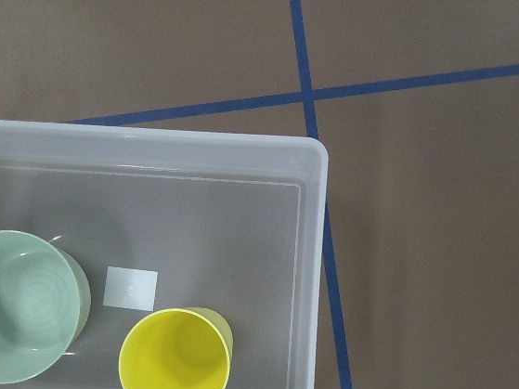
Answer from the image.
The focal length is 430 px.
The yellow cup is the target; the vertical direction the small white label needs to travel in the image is down.
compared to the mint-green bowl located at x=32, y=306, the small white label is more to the right in this shot.
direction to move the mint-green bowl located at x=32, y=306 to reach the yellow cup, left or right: right
